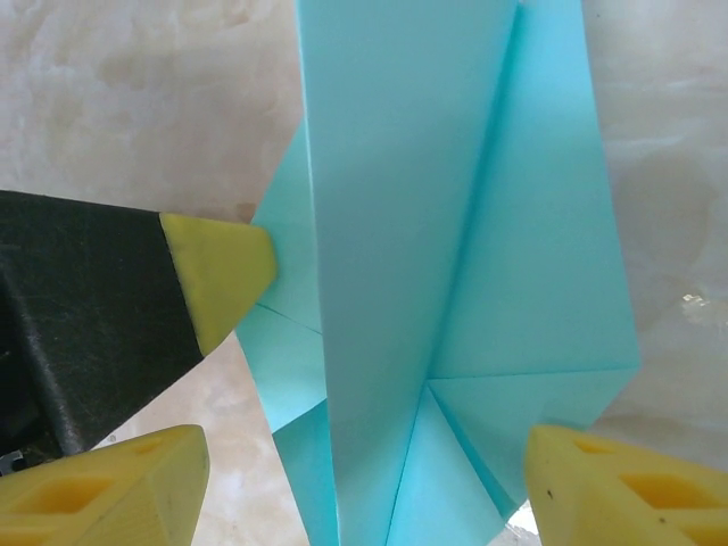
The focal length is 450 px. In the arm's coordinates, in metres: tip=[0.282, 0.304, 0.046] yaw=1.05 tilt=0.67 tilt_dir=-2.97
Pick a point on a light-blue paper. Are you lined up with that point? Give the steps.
Light-blue paper: pixel (446, 312)
Where the gripper would land, going straight down: (413, 415)
Error right in the picture ≈ 0.009 m
Error up in the picture ≈ 0.027 m
Picture right, in the arm's axes = (cos(yaw), sin(yaw)) = (cos(1.05), sin(1.05)) = (0.498, 0.867)
Picture up, in the arm's axes = (-sin(yaw), cos(yaw)) = (-0.867, 0.498)
Move = error right * picture right + error up * picture up = 0.009 * (0.498, 0.867) + 0.027 * (-0.867, 0.498) = (-0.019, 0.021) m
Target = tip + move = (0.282, 0.304) + (-0.019, 0.021) = (0.263, 0.325) m
Length of the move = sqrt((-0.019)^2 + 0.021^2) = 0.028 m
Lined up (within 0.02 m)? 0.028 >= 0.02, so no
